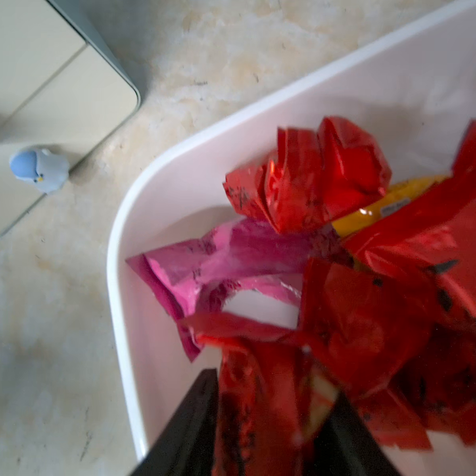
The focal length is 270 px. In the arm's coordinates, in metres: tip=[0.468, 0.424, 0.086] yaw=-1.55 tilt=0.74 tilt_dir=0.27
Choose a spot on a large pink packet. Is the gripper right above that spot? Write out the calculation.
Large pink packet: at (194, 273)
Going straight down, the gripper lands at: (254, 385)
Gap right in the picture ≈ -0.028 m
Gap up in the picture ≈ 0.038 m
Picture right, in the arm's axes = (cos(yaw), sin(yaw)) = (cos(-1.55), sin(-1.55)) = (0.021, -1.000)
Picture up, in the arm's axes = (-sin(yaw), cos(yaw)) = (1.000, 0.021)
Move = gap right × picture right + gap up × picture up = -0.028 × (0.021, -1.000) + 0.038 × (1.000, 0.021) = (0.037, 0.029) m
Goal = tip + move = (0.468, 0.424) + (0.037, 0.029) = (0.505, 0.453) m
Distance to move = √(0.037² + 0.029²) = 0.047 m
Lined up (within 0.02 m)? 0.047 ≥ 0.02, so no
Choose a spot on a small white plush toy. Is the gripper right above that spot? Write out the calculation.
Small white plush toy: at (39, 167)
Going straight down, the gripper lands at: (254, 385)
Gap right in the picture ≈ -0.155 m
Gap up in the picture ≈ 0.107 m
Picture right, in the arm's axes = (cos(yaw), sin(yaw)) = (cos(-1.55), sin(-1.55)) = (0.021, -1.000)
Picture up, in the arm's axes = (-sin(yaw), cos(yaw)) = (1.000, 0.021)
Move = gap right × picture right + gap up × picture up = -0.155 × (0.021, -1.000) + 0.107 × (1.000, 0.021) = (0.104, 0.157) m
Goal = tip + move = (0.468, 0.424) + (0.104, 0.157) = (0.572, 0.581) m
Distance to move = √(0.104² + 0.157²) = 0.188 m
Lined up (within 0.02 m)? 0.188 ≥ 0.02, so no
